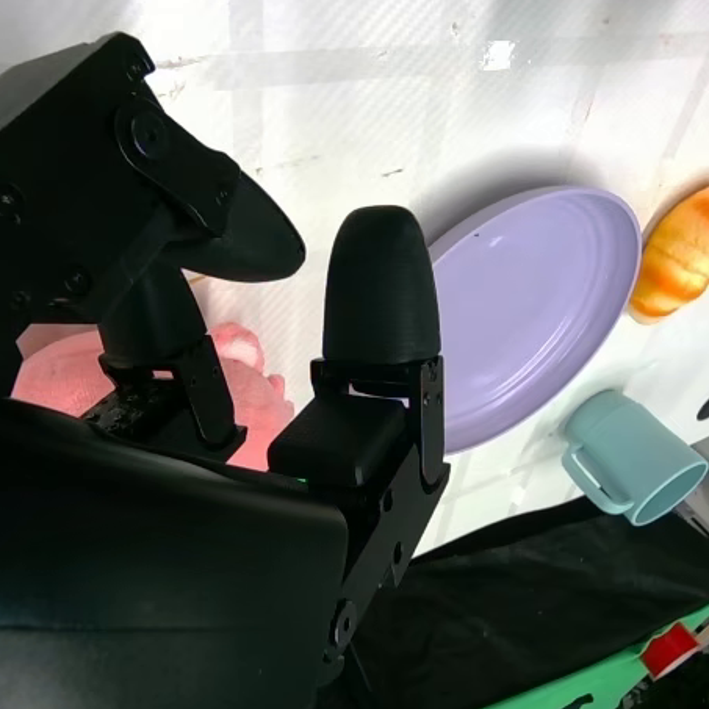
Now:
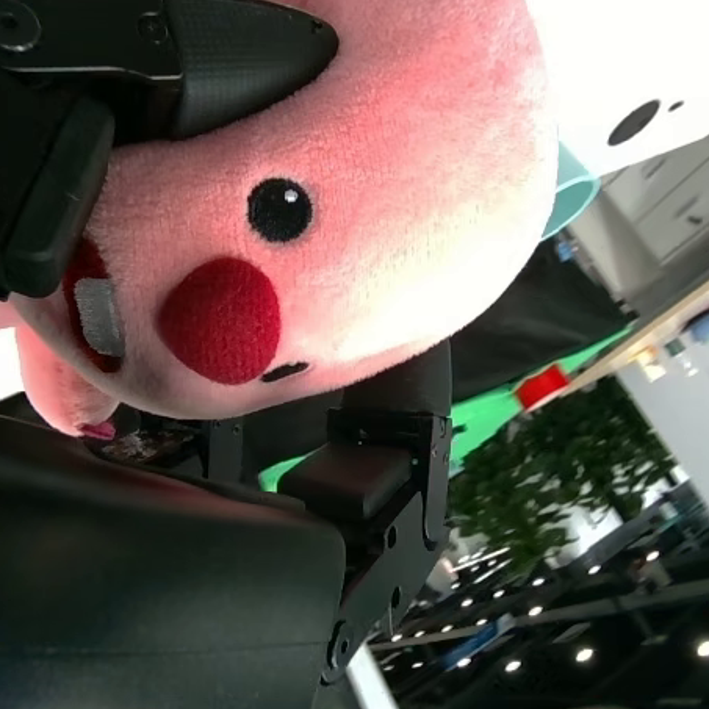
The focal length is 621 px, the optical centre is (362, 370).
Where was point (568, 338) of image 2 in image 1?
[687, 594]
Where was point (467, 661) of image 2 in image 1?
out of view
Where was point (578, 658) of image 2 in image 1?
out of view
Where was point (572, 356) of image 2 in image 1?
[694, 613]
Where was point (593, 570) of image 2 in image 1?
out of view
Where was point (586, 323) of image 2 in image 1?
[703, 577]
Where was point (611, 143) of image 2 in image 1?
[699, 418]
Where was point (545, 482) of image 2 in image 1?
out of view
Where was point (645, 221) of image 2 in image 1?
out of view
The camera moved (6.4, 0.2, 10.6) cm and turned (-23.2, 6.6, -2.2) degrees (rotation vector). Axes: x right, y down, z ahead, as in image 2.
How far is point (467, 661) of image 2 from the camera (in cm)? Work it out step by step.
Match in image 1: out of view, so can't triangulate
Depth ~ 501.7 cm
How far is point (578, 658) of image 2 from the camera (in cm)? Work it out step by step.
Match in image 1: out of view, so can't triangulate
Depth ~ 473.1 cm
